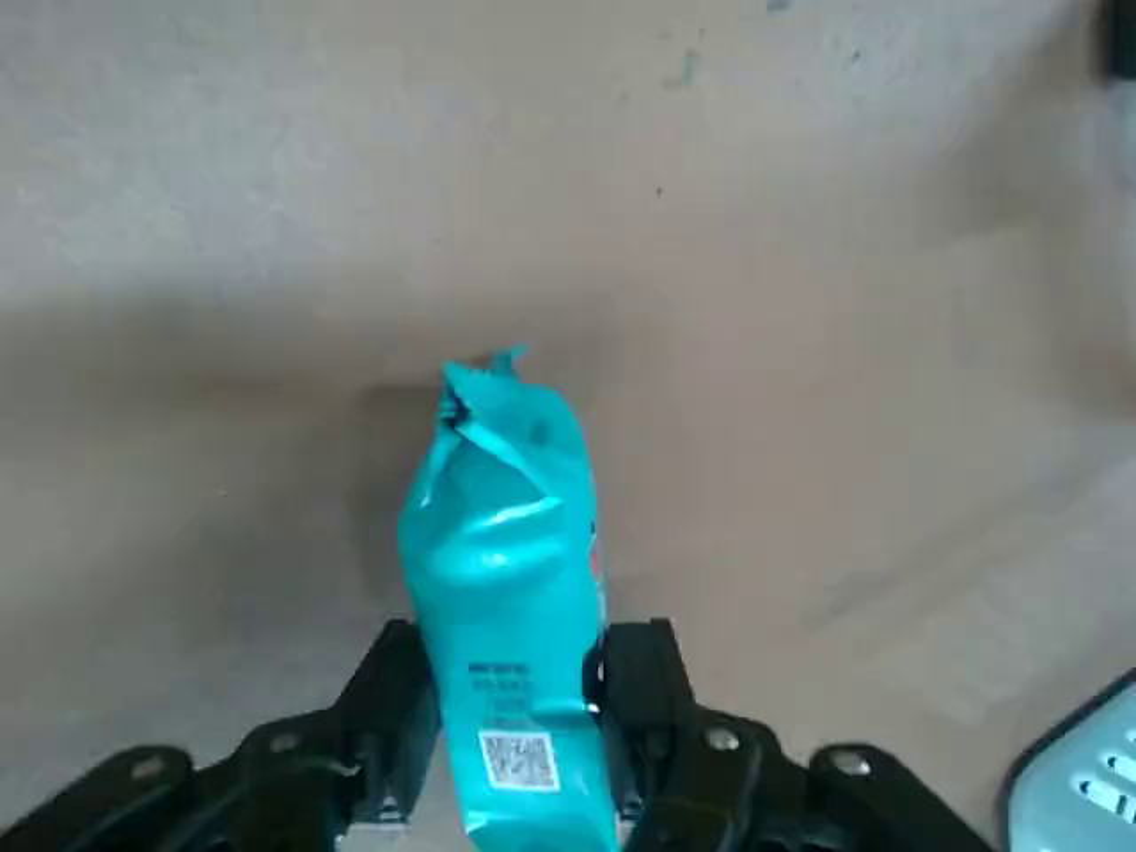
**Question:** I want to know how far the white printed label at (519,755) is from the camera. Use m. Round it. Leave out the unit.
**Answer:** 0.13

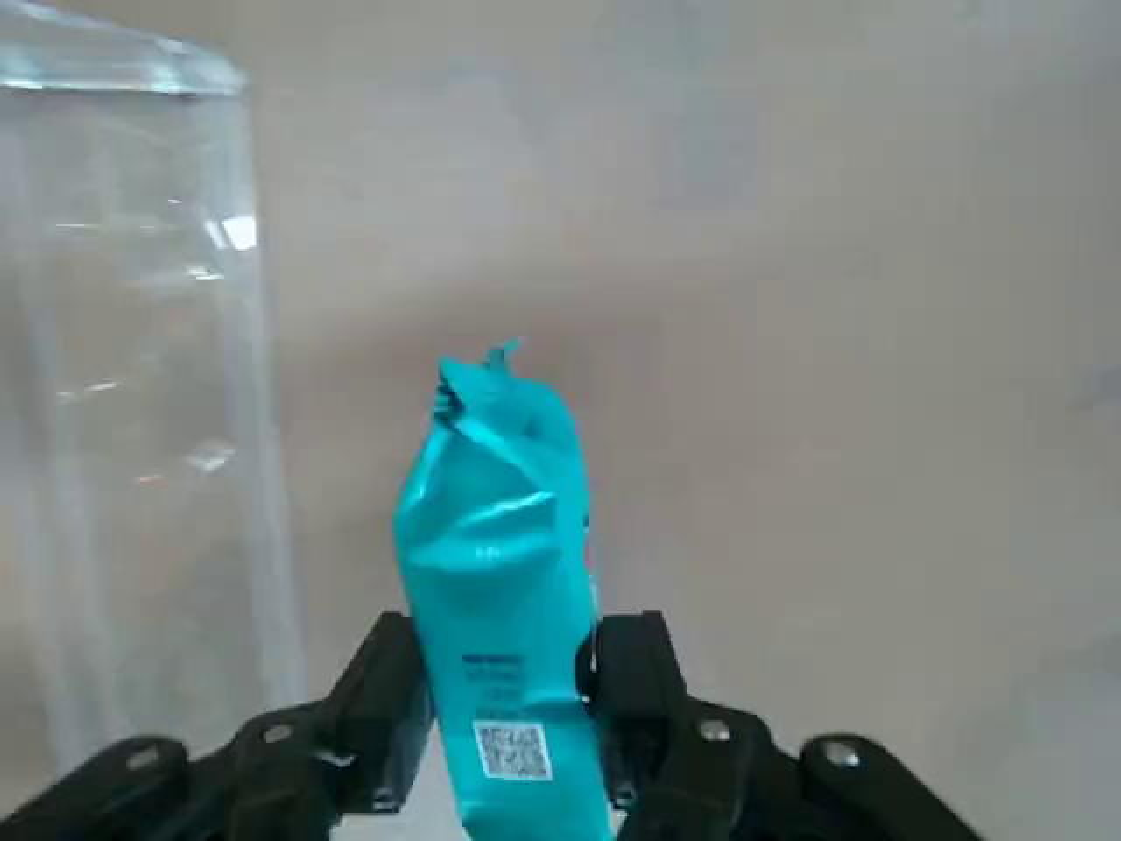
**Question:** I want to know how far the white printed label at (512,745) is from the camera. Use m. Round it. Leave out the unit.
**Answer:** 0.13

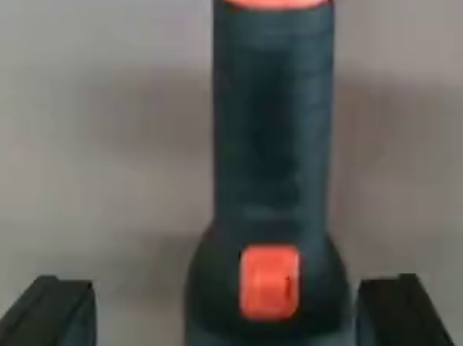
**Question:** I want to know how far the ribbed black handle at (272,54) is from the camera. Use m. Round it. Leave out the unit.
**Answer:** 0.15

